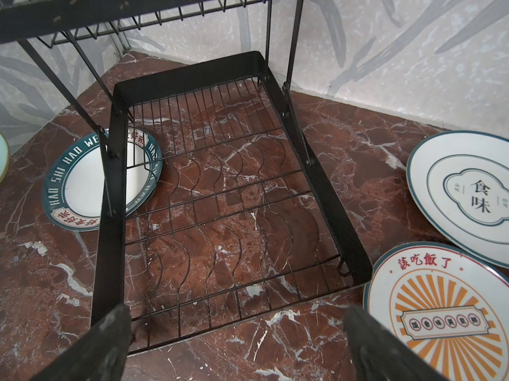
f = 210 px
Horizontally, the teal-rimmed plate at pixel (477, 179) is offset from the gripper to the right.
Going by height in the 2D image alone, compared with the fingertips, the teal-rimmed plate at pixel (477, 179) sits higher.
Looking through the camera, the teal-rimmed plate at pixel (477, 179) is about 31.7 centimetres away.
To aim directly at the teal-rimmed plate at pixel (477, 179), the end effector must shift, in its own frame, down.
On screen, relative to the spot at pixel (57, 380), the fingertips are higher.
